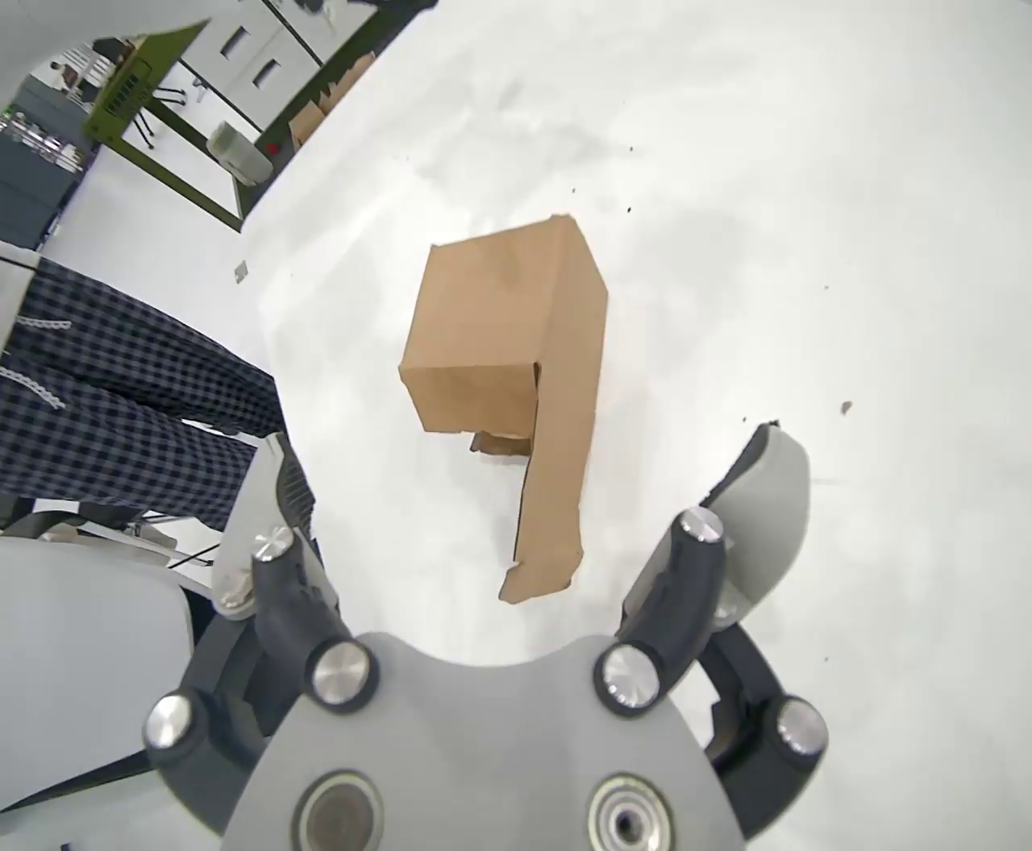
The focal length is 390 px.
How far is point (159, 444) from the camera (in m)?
0.58
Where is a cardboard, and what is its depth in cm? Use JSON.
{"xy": [503, 350], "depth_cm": 17.1}
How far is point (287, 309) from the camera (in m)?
0.42
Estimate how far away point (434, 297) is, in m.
0.20
